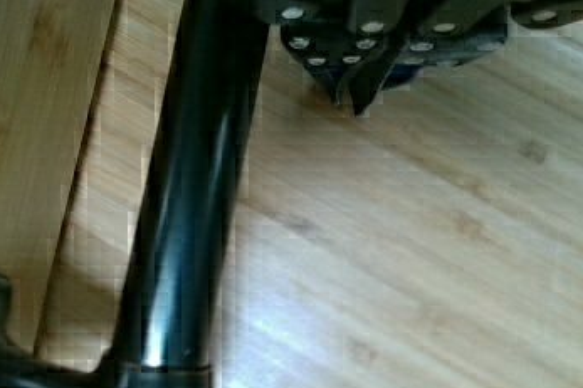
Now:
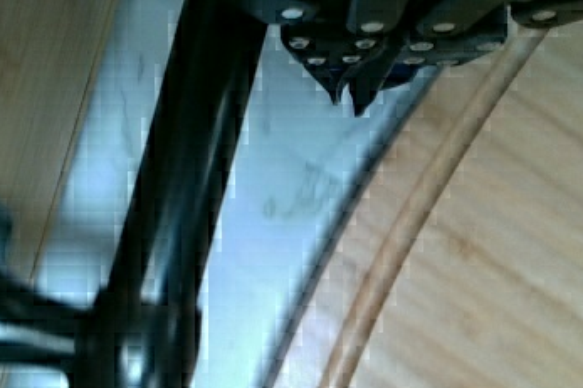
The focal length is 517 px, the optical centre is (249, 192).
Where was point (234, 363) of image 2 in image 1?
out of view
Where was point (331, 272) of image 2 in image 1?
out of view
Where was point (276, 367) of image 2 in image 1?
out of view
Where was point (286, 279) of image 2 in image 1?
out of view
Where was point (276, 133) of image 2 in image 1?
out of view
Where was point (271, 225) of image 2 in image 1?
out of view
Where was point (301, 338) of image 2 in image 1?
out of view
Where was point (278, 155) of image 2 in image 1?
out of view
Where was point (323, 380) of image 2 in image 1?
out of view
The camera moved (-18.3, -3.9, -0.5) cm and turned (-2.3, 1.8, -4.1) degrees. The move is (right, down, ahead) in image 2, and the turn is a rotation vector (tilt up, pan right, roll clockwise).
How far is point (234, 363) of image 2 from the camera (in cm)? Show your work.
Same point in image 1: out of view, so can't triangulate
Estimated depth ≈ 20.6 cm
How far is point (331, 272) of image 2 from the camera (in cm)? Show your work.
Same point in image 1: out of view, so can't triangulate
Estimated depth ≈ 19.9 cm
